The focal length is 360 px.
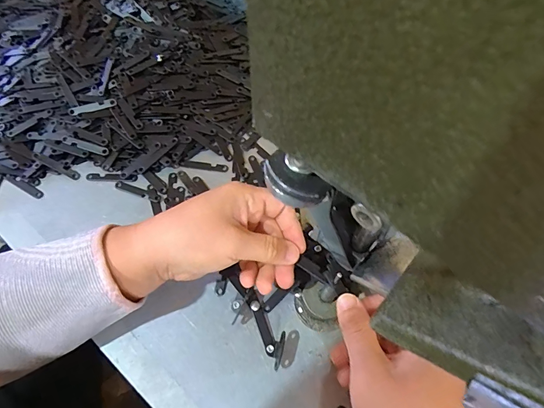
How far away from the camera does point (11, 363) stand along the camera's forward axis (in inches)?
10.07

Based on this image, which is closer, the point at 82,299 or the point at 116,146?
the point at 82,299

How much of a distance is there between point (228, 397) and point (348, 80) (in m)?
0.281

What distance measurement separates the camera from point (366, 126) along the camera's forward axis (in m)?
0.074

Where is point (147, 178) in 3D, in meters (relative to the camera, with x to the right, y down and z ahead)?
(-0.128, -0.027, 0.373)

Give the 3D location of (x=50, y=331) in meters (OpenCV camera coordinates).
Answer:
(-0.155, 0.089, 0.253)

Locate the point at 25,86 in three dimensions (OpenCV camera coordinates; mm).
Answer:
(-281, -134, 415)

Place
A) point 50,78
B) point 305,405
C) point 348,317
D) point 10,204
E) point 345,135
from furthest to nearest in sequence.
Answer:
point 50,78 > point 10,204 > point 305,405 > point 348,317 > point 345,135

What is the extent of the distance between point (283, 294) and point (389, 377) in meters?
0.123

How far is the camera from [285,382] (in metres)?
0.289

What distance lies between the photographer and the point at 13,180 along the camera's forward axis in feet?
1.215

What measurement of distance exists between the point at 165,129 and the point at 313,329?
252 millimetres

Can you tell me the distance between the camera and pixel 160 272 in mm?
267

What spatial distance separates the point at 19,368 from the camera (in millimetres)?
264

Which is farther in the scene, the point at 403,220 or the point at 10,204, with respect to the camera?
the point at 10,204

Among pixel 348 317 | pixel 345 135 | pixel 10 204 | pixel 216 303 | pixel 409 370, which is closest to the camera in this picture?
pixel 345 135

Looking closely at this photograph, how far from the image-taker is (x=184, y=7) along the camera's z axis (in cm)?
46.9

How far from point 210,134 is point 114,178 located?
0.358 ft

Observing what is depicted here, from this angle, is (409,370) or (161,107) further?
(161,107)

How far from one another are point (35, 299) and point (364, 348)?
0.222 m

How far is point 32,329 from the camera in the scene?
0.250m

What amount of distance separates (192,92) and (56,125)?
0.149 metres

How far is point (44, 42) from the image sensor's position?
43.8cm
